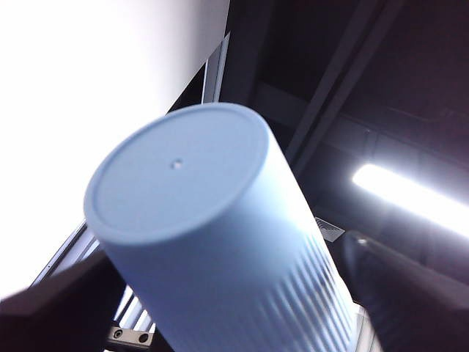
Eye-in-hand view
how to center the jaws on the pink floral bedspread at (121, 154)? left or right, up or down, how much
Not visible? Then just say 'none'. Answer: none
